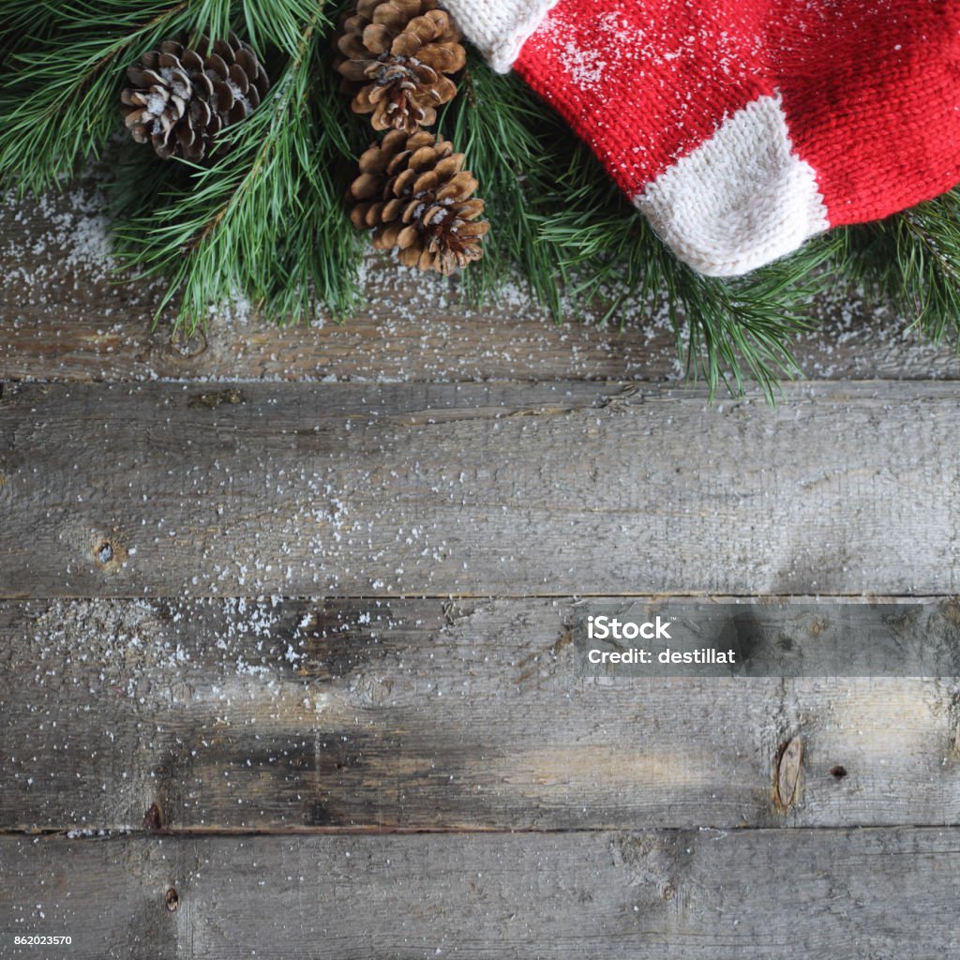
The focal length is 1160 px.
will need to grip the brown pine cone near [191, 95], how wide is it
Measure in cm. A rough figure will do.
My estimate is 4 cm.

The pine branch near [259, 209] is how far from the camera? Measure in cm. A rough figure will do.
The pine branch near [259, 209] sits about 43 cm away.

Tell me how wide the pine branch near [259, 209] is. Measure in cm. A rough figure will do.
Roughly 9 cm.

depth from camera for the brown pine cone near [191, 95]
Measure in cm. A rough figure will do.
41 cm, roughly.

